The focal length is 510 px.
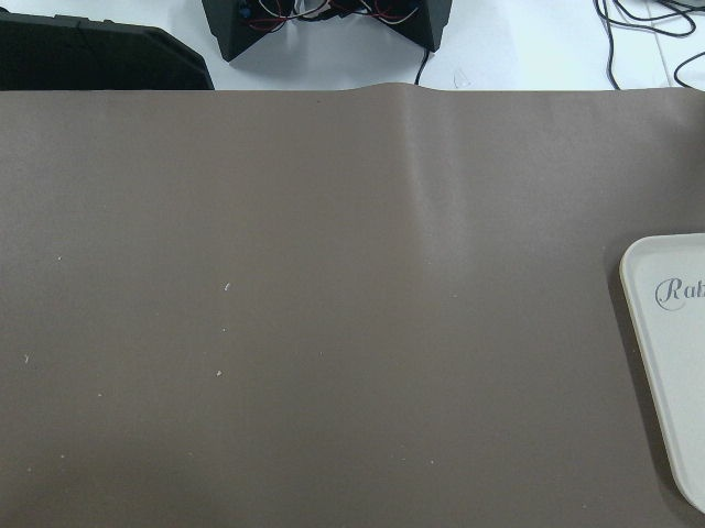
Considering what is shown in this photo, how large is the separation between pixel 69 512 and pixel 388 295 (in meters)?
0.286

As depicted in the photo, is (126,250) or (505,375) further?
(126,250)

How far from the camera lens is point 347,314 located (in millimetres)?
422

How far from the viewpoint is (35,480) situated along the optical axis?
37.5 centimetres

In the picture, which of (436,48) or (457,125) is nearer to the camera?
(457,125)

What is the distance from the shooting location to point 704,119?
1.612 feet

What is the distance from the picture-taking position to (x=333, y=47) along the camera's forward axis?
0.652 metres

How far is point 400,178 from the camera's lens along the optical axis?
18.39 inches

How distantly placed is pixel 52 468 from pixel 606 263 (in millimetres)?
471

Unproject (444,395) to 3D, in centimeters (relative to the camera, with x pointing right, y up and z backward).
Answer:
(7.1, -10.1, -40.0)

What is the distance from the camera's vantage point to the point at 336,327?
0.419 m

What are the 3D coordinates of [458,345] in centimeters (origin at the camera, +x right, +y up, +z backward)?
(8.5, -6.4, -41.4)

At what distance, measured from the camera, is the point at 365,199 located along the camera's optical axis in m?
0.460

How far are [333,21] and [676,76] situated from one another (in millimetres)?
443

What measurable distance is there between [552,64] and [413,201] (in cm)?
33.9

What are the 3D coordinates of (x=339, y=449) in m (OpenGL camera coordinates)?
(-0.010, -0.137, -0.385)

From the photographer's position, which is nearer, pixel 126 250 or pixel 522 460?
pixel 522 460

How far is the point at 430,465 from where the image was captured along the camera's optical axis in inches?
15.04

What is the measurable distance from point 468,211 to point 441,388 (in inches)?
6.25

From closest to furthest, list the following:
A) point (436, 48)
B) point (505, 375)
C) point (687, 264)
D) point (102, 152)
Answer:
1. point (505, 375)
2. point (687, 264)
3. point (102, 152)
4. point (436, 48)

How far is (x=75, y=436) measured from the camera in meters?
0.387

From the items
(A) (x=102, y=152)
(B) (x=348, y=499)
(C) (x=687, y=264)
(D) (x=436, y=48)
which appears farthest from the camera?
(D) (x=436, y=48)

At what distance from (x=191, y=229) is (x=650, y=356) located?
0.396 meters
